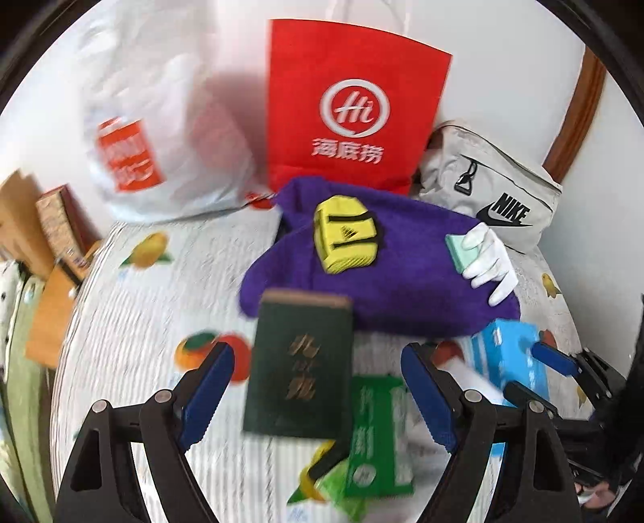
<question>How far is the yellow pouch at (347, 235) from me, looking through this camera in inches? Return JSON.</question>
<answer>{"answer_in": 12.1}</answer>
<question>Not the length, the width: how wide is the yellow pouch at (347, 235) in inches? Return JSON.</question>
<answer>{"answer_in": 3.3}</answer>
<question>From the camera, how far is the red paper bag in inches? Return JSON.</question>
<answer>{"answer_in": 10.1}</answer>
<question>Estimate the real-world distance between the grey pouch at (499, 201) and the dark green box at (300, 362). (Unit: inches) Return JSON.</question>
<answer>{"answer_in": 16.4}</answer>
<question>What's the z-distance of the grey pouch at (499, 201) from the camera in inches? Return JSON.</question>
<answer>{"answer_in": 13.1}</answer>
